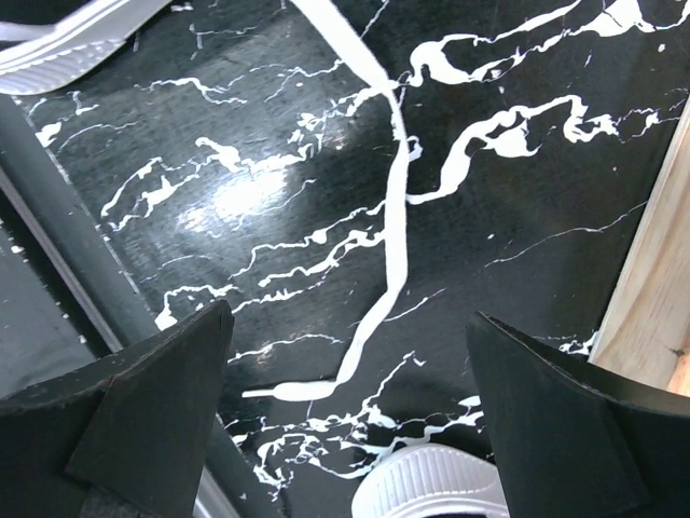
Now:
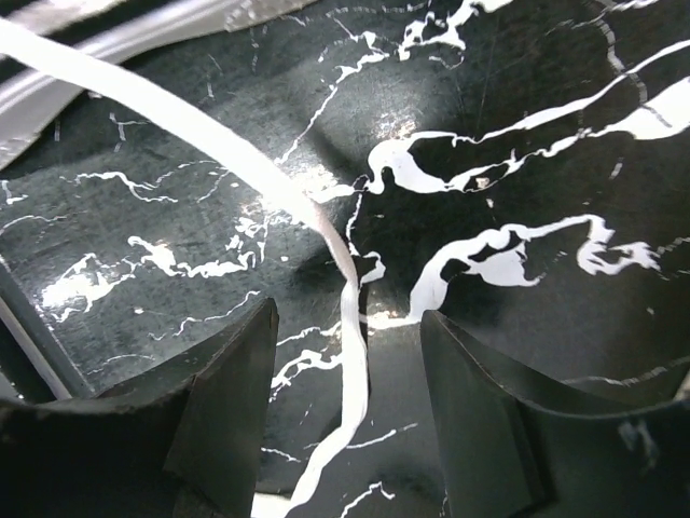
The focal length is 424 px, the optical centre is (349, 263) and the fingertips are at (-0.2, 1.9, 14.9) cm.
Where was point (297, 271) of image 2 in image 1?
[349, 158]
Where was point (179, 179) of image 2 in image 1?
[249, 82]
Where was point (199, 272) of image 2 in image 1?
[262, 166]
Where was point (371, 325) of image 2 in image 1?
[410, 201]
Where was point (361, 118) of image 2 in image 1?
[406, 24]
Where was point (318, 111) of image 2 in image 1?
[372, 20]
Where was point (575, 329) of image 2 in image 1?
[563, 188]
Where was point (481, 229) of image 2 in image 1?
[495, 111]
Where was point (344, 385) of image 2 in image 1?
[386, 259]
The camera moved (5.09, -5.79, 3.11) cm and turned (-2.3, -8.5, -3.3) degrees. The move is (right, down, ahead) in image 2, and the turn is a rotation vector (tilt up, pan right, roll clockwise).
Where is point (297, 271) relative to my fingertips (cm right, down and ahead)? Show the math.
Same point in image 1: (349, 158)
Lens distortion: small
Without the rotation = (349, 158) rotated by (2.3, 8.5, 3.3) degrees = (419, 140)
Shift in y = 140 - 271 = -131 px
Pixels from centre = 140 - 263 = -123 px
Depth = (focal length × move down - pixels from centre × move ahead) / shift = (424 × (-5.79) - (-123) × 3.11) / (-131) = (-2454.96 - (-382.53)) / (-131) = -2072.43 / (-131) = 15.8 cm
Right of the camera = (x - centre x) × depth / focal length = (297 - 349) × 15.8 / 424 = -1.9 cm
Down from the camera = (y - centre y) × depth / focal length = (271 - 263) × 15.8 / 424 = 0.3 cm
From the fingertips = (right, down, depth) - fingertips = (-1.9, 0.3, 15.8) - (-0.2, 1.9, 14.9) = (-1.7, -1.6, 0.9) cm
Between the fingers? no
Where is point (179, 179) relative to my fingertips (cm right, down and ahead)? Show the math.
Same point in image 1: (249, 82)
Lens distortion: small
Without the rotation = (249, 82) rotated by (2.3, 8.5, 3.3) degrees = (323, 62)
Shift in x = 323 - 179 = 144 px
Pixels from centre = 323 - 349 = -26 px
Depth = (focal length × move right - pixels from centre × move ahead) / shift = (424 × 5.09 - (-26) × 3.11) / 144 = (2158.16 - (-80.86)) / 144 = 2239.02 / 144 = 15.5 cm
Right of the camera = (x - centre x) × depth / focal length = (179 - 349) × 15.5 / 424 = -6.2 cm
Down from the camera = (y - centre y) × depth / focal length = (179 - 263) × 15.5 / 424 = -3.1 cm
From the fingertips = (right, down, depth) - fingertips = (-6.2, -3.1, 15.5) - (-0.2, 1.9, 14.9) = (-6.0, -5.0, 0.6) cm
Between the fingers? no
